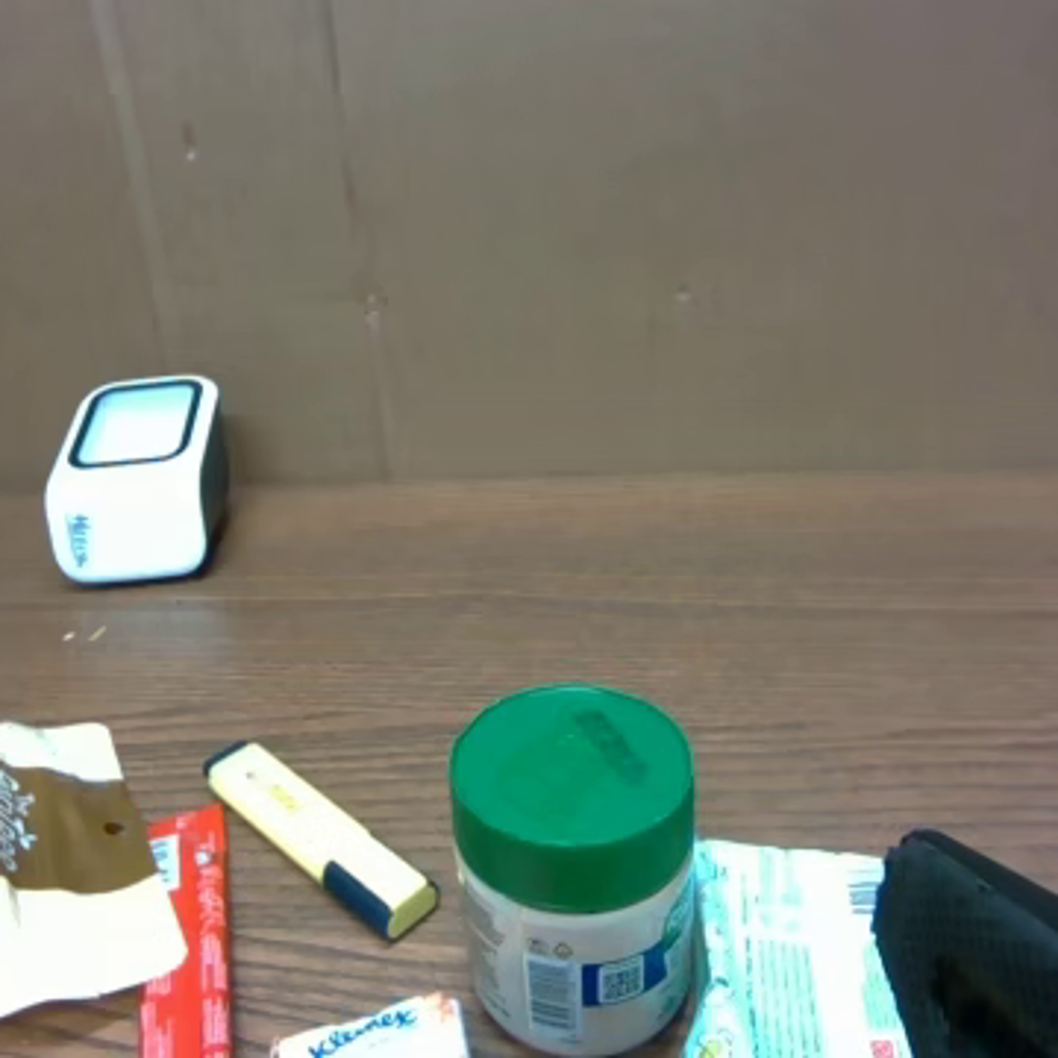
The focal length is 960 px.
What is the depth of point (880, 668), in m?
0.41
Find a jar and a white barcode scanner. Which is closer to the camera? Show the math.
Jar: pixel (568, 765), depth ≈ 25.1 cm
White barcode scanner: pixel (136, 480), depth ≈ 53.3 cm
Comparison: 25.1 < 53.3
Answer: jar
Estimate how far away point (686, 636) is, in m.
0.45
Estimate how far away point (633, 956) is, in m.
0.24
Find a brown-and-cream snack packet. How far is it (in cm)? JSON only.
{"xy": [27, 792], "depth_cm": 35.3}
